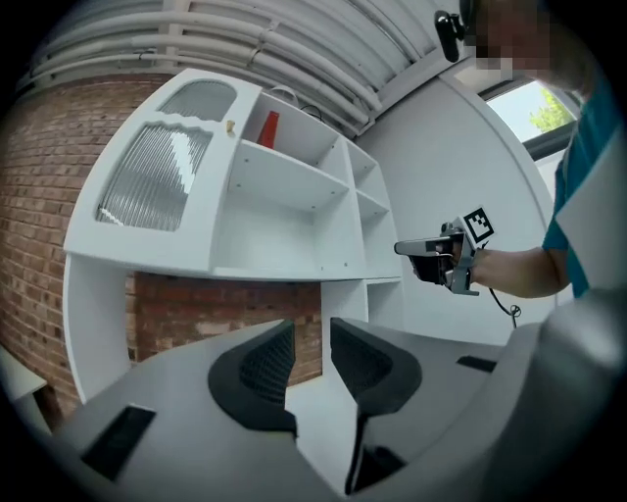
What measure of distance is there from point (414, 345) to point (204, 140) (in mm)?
443

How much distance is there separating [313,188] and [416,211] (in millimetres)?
807

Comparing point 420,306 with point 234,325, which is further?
point 420,306

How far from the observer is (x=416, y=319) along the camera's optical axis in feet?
2.62

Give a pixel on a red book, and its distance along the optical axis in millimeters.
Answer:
[268,130], 441 millimeters

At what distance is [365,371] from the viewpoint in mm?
71

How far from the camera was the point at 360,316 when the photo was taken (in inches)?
17.05

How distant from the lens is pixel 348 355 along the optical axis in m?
0.09

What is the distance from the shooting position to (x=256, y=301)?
53.3cm

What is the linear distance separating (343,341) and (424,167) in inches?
49.84

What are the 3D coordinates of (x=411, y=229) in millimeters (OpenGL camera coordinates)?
(680, 140, -905)

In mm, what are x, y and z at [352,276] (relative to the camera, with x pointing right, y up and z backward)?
(114, -75, -419)

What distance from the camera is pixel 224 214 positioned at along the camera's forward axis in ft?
1.53

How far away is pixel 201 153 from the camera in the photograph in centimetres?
22.8

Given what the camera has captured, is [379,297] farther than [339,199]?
Yes

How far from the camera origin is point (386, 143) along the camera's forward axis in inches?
42.50

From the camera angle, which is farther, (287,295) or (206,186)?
(287,295)

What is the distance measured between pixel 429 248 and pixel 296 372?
700 mm
